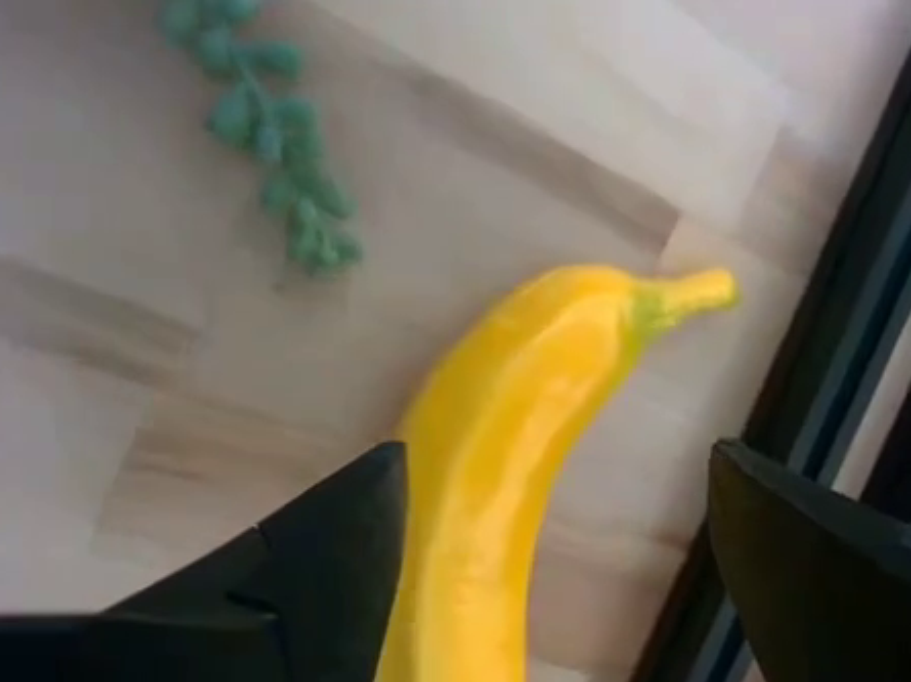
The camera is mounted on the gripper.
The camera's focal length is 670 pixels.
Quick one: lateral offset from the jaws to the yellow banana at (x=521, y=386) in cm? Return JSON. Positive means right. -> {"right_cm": -0.9}
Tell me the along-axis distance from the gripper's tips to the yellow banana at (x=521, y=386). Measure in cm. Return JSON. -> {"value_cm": 5.7}
